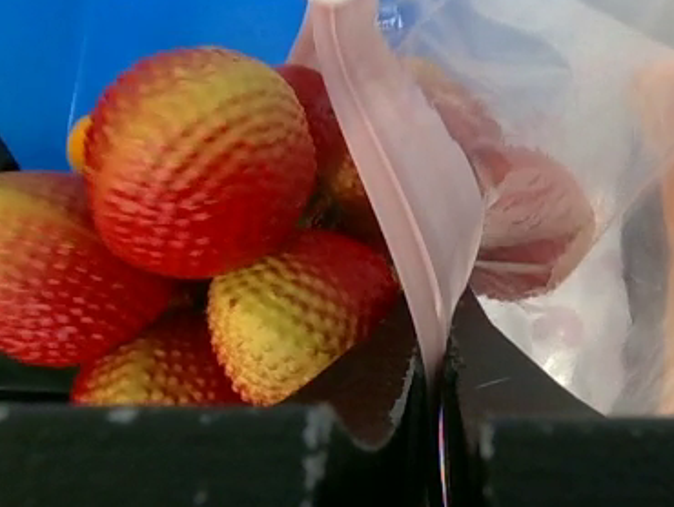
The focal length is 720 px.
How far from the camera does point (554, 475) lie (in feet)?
0.13

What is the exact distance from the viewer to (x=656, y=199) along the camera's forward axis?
0.38m

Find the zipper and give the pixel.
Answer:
(394, 181)

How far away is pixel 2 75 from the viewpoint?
0.55 m

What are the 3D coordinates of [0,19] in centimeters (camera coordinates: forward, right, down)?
(53.8, -24.8, -17.4)

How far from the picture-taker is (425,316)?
0.420 feet

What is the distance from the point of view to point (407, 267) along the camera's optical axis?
13.3 centimetres

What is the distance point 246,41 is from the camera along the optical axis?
512 millimetres

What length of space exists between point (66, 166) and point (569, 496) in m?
0.61

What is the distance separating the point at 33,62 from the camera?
56.0 centimetres

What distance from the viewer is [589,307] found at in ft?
1.28

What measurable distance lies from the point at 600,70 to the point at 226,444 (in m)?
0.41

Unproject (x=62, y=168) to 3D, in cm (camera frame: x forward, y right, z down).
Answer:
(59.2, -22.2, -7.0)

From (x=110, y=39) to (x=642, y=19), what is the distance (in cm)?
40.4

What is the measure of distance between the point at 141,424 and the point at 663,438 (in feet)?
0.10
